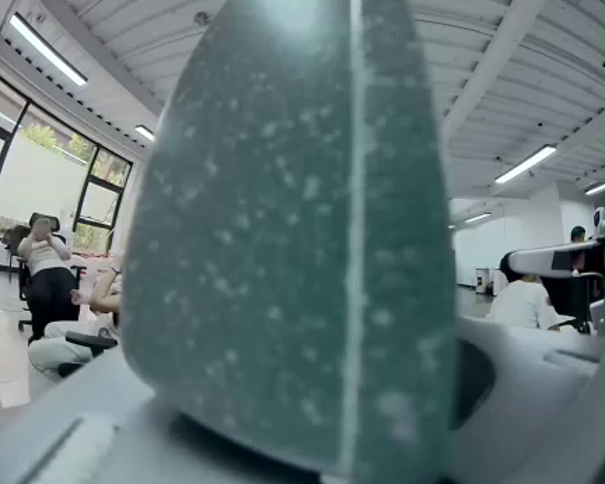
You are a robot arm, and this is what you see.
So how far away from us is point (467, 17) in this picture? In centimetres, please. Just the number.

65.9

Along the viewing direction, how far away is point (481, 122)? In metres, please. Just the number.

1.696

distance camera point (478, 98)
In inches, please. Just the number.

48.9

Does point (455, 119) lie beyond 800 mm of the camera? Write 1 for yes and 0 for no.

1

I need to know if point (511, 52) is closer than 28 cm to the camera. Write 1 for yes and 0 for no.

0

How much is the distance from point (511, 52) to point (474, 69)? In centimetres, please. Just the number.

43.4

